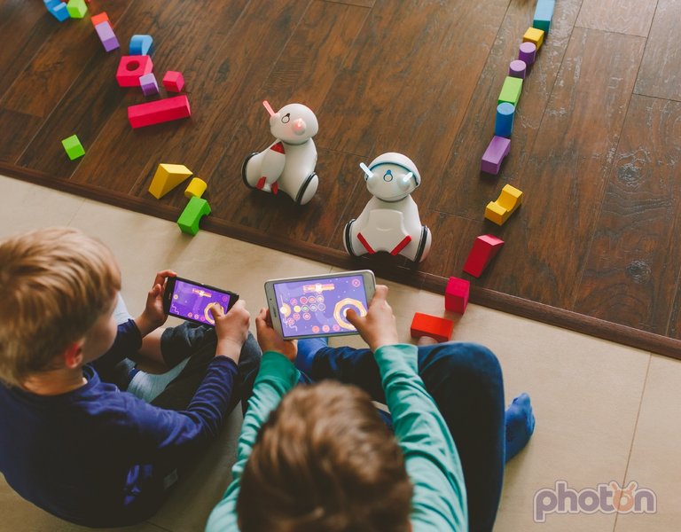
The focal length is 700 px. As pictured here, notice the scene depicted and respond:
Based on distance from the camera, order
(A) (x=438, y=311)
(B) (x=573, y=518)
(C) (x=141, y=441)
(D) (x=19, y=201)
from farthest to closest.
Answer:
(D) (x=19, y=201) → (A) (x=438, y=311) → (B) (x=573, y=518) → (C) (x=141, y=441)

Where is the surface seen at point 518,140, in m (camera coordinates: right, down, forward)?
(0.42, -0.29, 1.65)

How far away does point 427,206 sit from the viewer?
5.22ft

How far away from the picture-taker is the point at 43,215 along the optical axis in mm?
1726

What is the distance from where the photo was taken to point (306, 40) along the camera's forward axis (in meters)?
1.88

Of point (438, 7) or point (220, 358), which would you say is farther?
point (438, 7)

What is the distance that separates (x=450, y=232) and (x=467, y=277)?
12cm

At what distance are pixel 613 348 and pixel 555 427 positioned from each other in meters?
0.21

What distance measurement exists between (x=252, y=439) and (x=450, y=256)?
0.70 metres

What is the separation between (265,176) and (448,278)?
46cm

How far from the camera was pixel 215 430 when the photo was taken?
44.4 inches

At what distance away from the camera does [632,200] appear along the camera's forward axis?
1533 millimetres

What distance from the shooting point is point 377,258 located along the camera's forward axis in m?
1.54

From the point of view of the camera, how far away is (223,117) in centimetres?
180

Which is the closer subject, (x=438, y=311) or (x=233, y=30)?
(x=438, y=311)

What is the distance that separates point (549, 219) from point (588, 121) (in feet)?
0.95

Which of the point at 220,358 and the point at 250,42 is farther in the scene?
the point at 250,42

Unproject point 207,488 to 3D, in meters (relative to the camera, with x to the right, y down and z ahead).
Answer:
(-0.25, 0.41, 1.31)

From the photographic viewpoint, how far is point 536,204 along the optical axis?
61.4 inches

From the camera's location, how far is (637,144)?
5.26ft

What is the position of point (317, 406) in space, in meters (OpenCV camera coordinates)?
(-0.02, 0.14, 0.69)

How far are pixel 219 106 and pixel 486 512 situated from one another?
122 centimetres

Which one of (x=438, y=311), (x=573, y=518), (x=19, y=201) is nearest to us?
(x=573, y=518)
